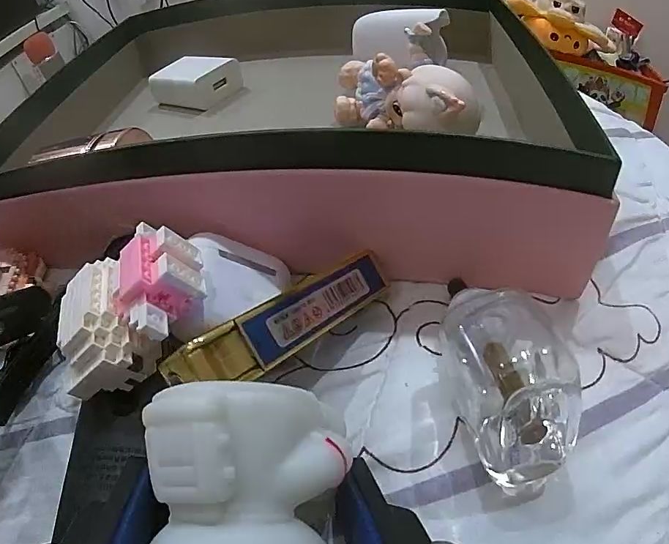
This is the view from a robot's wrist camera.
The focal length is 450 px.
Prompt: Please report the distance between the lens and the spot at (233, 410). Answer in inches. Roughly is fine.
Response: About 3 inches from the camera.

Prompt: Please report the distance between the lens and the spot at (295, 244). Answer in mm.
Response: I'd say 159 millimeters.

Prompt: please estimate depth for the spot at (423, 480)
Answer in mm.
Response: Looks like 115 millimeters.

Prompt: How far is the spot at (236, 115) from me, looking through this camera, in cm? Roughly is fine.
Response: The camera is 26 centimeters from the spot at (236, 115).

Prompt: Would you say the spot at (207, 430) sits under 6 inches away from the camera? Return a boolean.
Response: True

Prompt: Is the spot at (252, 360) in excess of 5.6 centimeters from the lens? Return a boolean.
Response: True

